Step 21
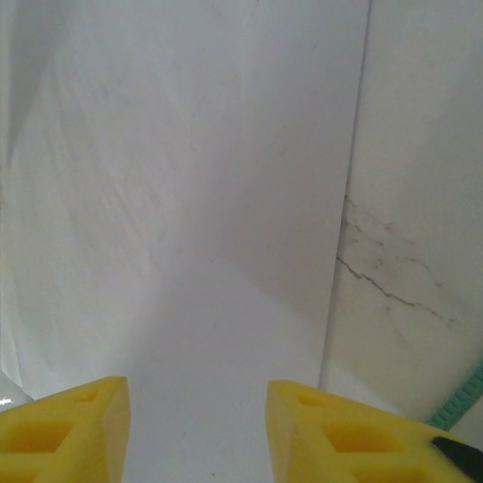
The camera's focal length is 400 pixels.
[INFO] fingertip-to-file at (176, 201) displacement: Left by 1 cm; up by 3 cm; forward by 6 cm.
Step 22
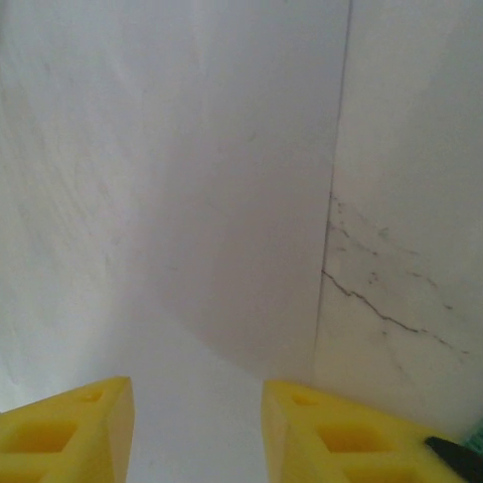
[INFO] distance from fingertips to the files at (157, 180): 6 cm.
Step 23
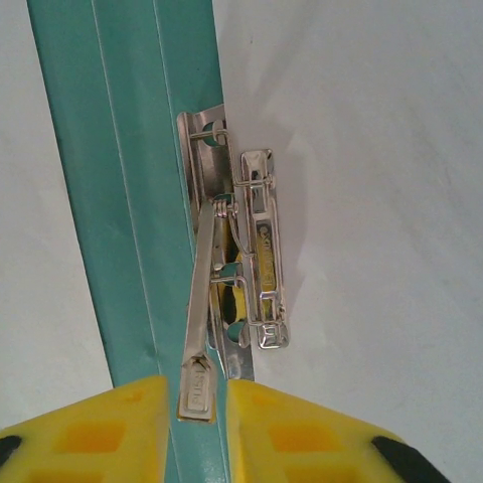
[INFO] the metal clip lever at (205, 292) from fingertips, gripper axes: Right by 0 cm; up by 1 cm; forward by 2 cm.
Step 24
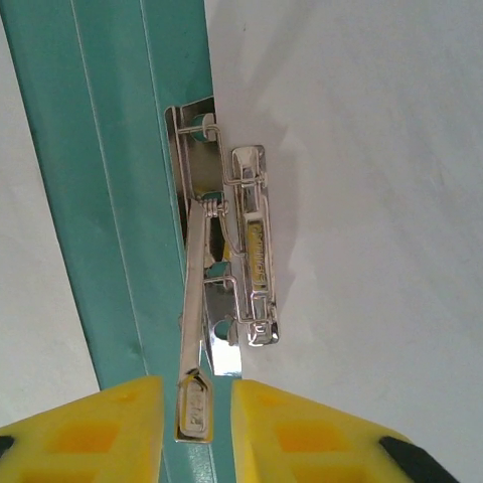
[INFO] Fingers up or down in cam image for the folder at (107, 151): Up.
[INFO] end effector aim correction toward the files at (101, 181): Left by 3 cm; up by 4 cm.
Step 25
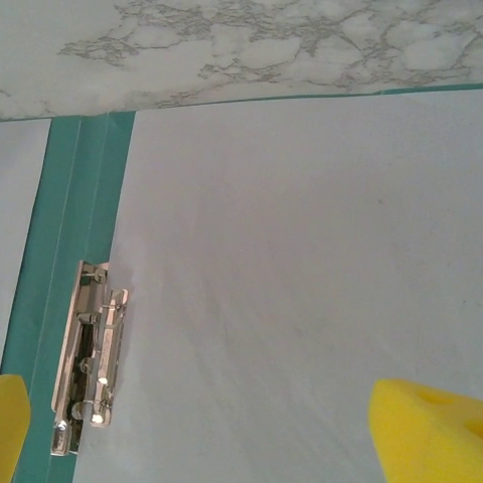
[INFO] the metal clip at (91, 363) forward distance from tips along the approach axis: 9 cm.
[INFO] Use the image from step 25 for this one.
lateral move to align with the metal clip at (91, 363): Left by 6 cm.
